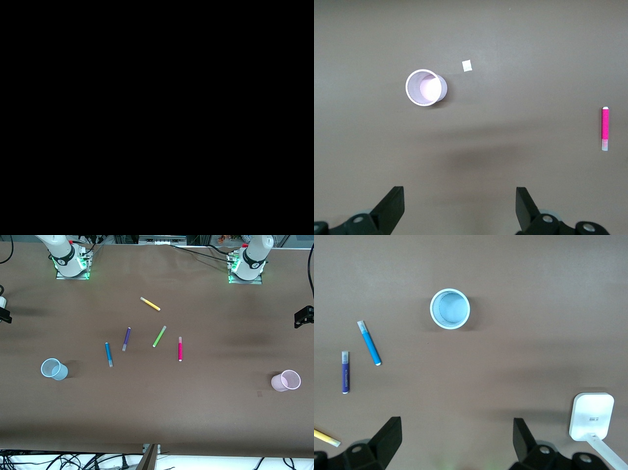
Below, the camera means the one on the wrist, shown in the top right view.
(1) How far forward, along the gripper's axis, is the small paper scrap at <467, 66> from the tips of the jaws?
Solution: 0.403m.
